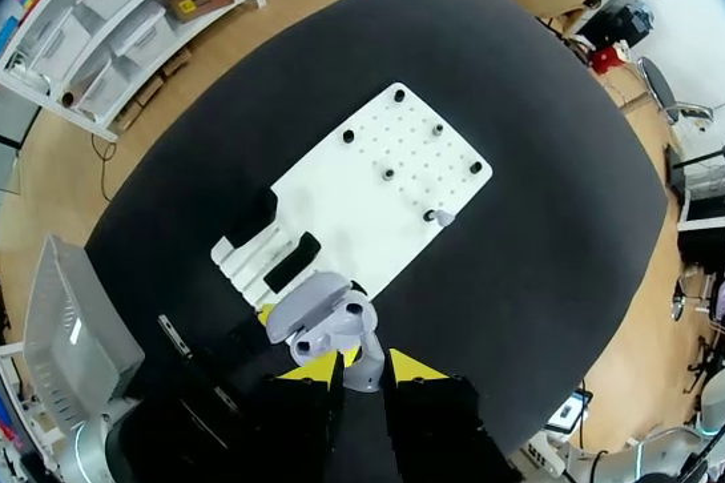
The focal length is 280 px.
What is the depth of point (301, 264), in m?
0.258
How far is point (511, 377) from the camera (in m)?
0.295
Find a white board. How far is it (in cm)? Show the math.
Position in the image: (338, 194)
Opposite edges: (303, 157), (401, 272)
Size in the image = √((401 − 303)² + (272 − 157)²) = 151 px
Actual size ≈ 15.9 cm
Distance from the camera = focal length × actual size ÷ size in the image = 280 × 15.9 ÷ 151 = 29.5 cm
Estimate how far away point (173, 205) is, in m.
0.278
